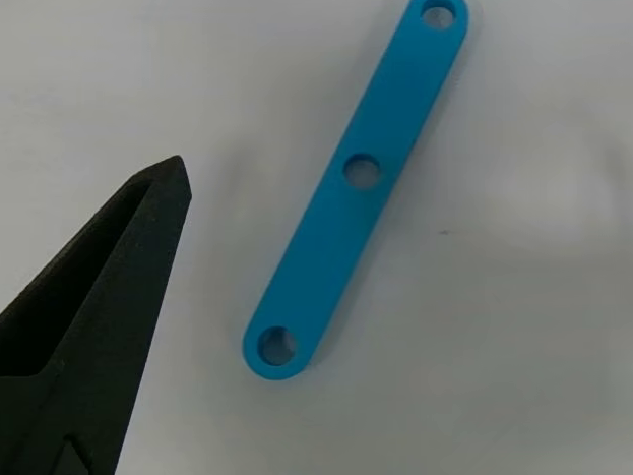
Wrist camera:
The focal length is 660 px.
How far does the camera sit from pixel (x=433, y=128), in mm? 185mm
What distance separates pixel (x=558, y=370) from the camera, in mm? 173mm
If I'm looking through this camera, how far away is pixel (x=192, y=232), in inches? 7.3in
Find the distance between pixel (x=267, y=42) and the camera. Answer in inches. 7.6in
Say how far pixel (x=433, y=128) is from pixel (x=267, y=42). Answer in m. 0.054m
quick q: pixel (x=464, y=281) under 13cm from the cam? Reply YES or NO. NO
